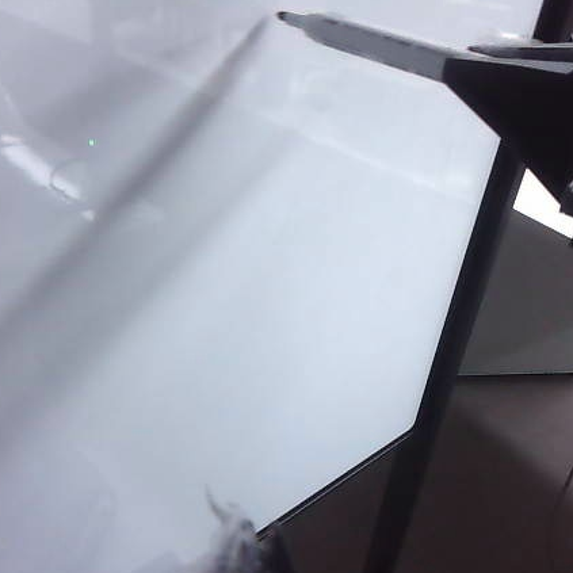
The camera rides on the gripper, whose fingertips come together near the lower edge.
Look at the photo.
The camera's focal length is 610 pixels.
[request] How far is the whiteboard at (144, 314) from the end effector fingertips?
[reply] roughly 29 cm
